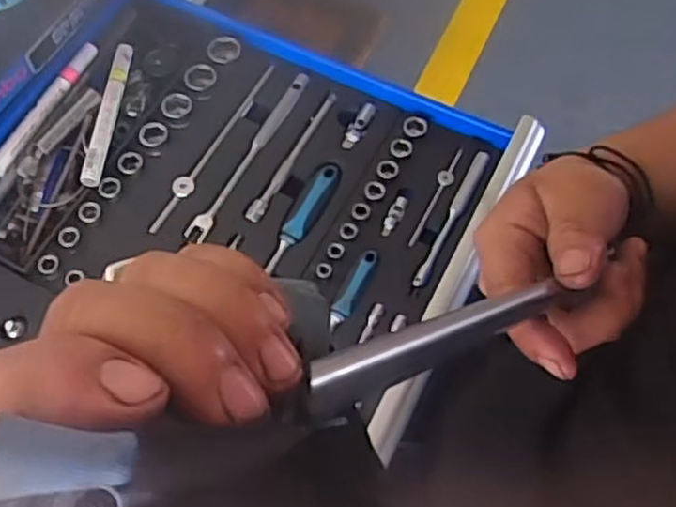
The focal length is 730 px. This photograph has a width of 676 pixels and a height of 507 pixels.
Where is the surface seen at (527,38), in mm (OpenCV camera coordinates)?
(677, -771, 2619)

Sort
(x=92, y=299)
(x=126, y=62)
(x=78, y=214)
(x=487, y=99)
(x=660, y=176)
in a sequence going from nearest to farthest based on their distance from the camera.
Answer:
1. (x=92, y=299)
2. (x=660, y=176)
3. (x=78, y=214)
4. (x=126, y=62)
5. (x=487, y=99)

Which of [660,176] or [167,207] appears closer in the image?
[660,176]

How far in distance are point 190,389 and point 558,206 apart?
239 mm

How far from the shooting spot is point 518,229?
1.148 feet

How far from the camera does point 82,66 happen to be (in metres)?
0.62

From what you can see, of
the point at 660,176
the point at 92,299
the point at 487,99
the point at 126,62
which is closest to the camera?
the point at 92,299

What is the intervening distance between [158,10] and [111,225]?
21.4cm

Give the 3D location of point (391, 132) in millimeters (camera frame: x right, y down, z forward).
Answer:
(45, -104, 622)

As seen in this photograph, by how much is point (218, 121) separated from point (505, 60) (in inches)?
86.02

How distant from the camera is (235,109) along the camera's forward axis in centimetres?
63.4

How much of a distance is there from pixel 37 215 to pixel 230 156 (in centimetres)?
16.4

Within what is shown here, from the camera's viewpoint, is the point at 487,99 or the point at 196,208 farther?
the point at 487,99

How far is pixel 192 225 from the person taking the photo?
57.9cm

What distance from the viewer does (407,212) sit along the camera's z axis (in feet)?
1.93

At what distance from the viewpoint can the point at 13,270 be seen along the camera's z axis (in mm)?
553

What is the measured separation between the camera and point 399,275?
563 millimetres

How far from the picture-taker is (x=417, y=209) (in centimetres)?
59.0

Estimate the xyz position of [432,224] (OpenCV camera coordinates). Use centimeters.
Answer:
(7.5, -2.4, 58.6)

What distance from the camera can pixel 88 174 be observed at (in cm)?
57.2

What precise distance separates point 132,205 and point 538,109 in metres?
2.42

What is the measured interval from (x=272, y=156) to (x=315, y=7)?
1424 millimetres

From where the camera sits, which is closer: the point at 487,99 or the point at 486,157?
the point at 486,157
